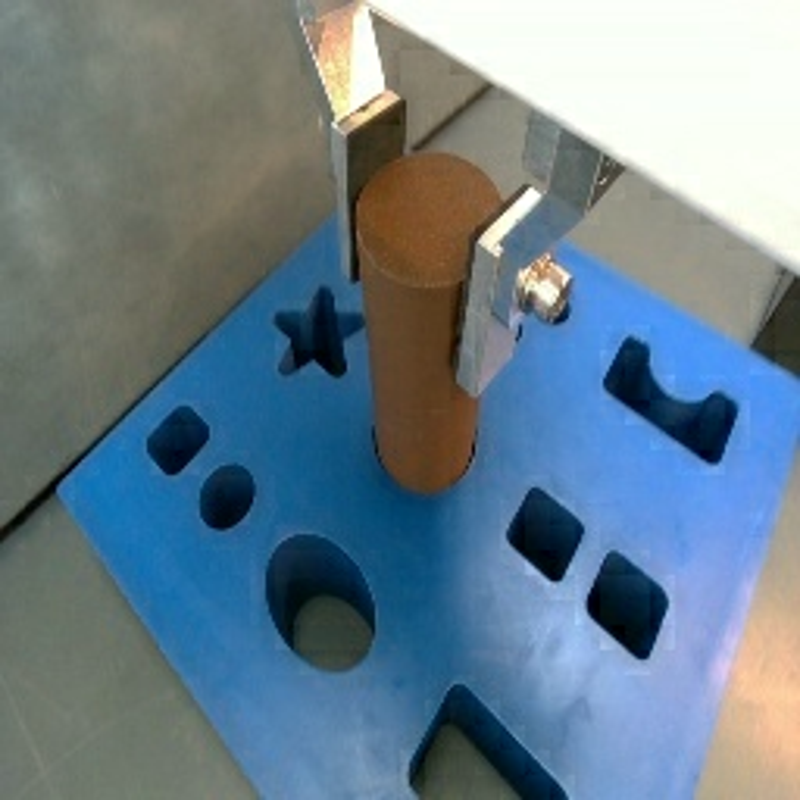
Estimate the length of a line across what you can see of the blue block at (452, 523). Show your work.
Real size ≈ 27.3 cm
Edges: (61, 487), (764, 552)
Size in pixels = sqrt((764 - 61)^2 + (552 - 487)^2) = 706 px
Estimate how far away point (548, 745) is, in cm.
15.1
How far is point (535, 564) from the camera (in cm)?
21.7
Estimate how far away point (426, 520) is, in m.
0.187
